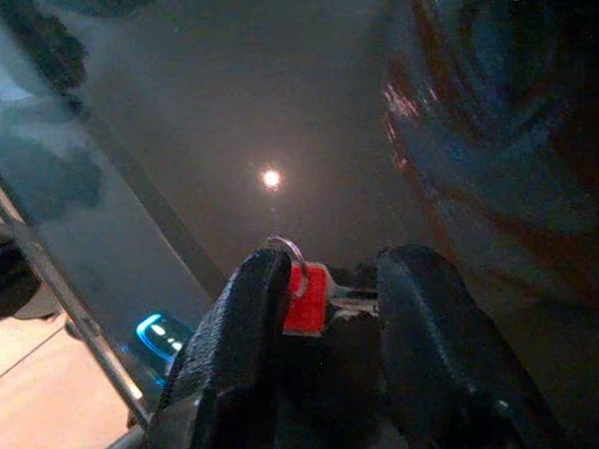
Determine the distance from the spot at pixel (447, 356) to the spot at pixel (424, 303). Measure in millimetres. 11 mm
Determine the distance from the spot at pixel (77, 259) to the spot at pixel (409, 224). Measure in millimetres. The distance is about 101 mm.
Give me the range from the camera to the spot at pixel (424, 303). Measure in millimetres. 71 mm.
